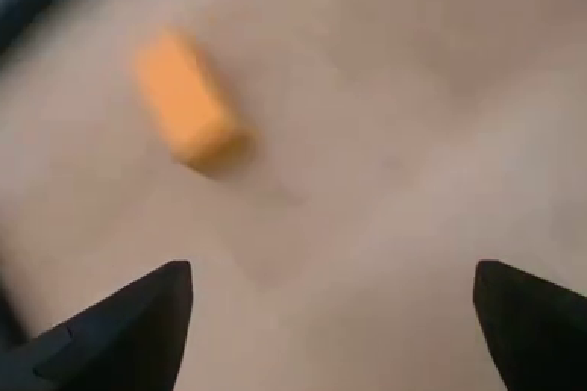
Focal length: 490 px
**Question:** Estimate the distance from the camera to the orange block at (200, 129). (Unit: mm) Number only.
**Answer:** 212

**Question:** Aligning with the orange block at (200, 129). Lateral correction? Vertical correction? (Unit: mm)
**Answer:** left by 47; up by 13

